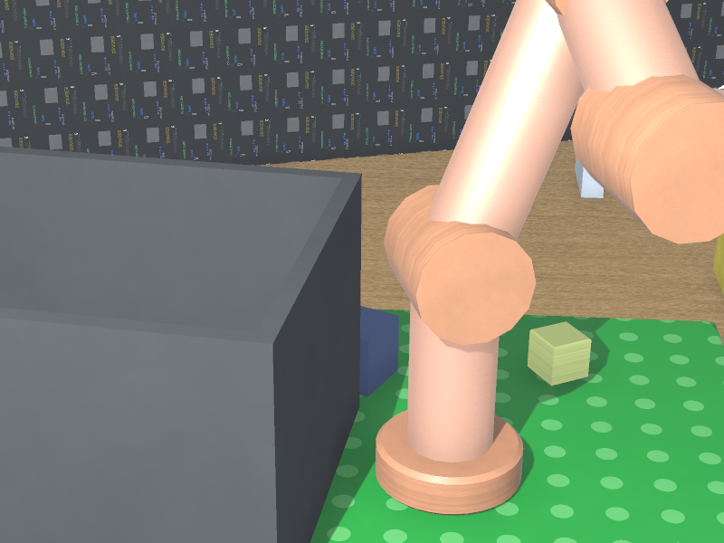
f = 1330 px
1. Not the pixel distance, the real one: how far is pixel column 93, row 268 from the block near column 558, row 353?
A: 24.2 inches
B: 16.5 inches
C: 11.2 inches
B
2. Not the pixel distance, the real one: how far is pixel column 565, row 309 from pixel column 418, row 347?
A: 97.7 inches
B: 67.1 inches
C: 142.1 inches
A
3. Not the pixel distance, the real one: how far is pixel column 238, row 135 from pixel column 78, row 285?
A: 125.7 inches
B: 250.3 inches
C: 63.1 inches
A
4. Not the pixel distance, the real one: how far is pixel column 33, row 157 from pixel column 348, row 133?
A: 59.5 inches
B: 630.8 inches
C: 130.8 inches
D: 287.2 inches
C
